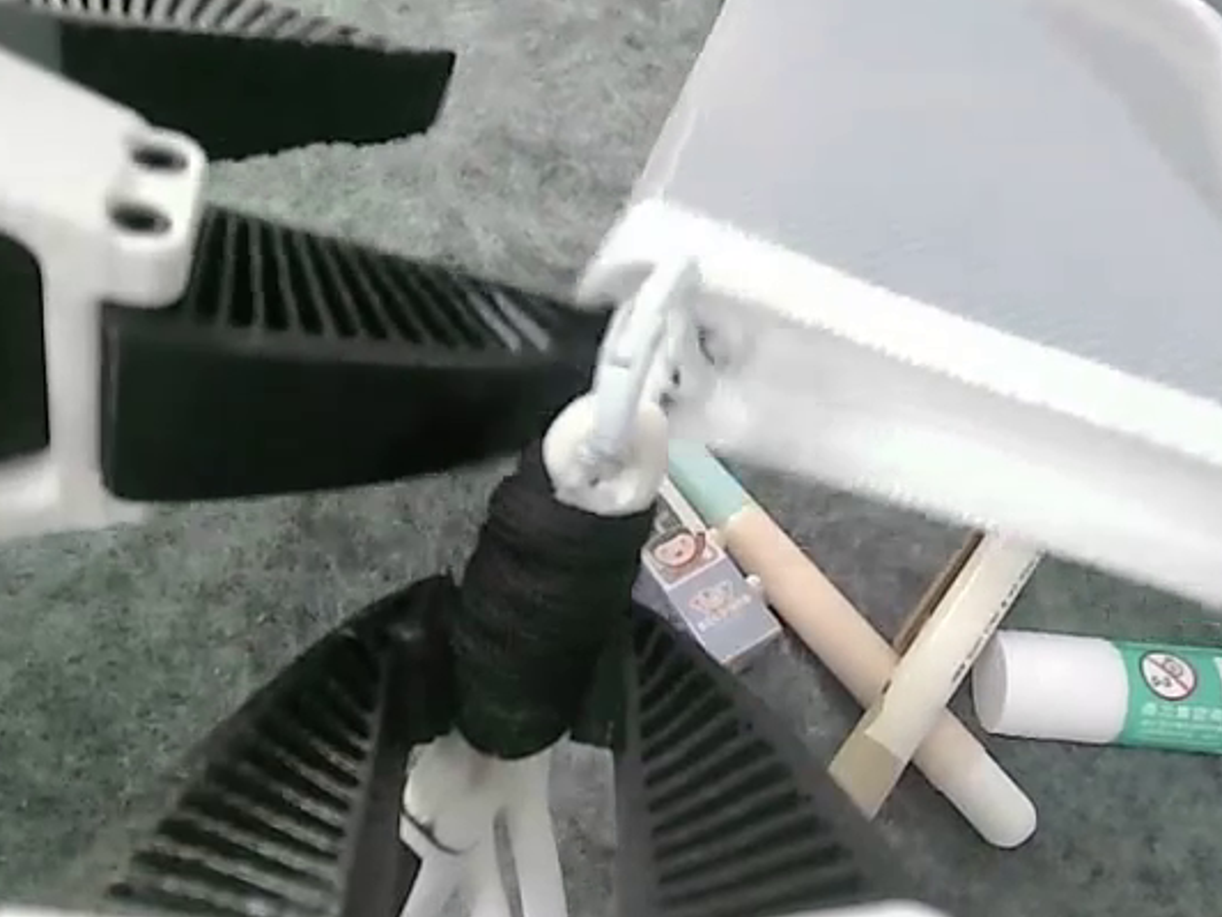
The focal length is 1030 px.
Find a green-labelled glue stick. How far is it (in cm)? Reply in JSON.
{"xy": [1133, 697], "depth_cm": 18.9}
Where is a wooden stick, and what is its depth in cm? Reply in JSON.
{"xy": [947, 658], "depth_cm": 19.1}
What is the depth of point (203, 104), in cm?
14.9
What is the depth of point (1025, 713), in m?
0.19
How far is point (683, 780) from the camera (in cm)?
9.6
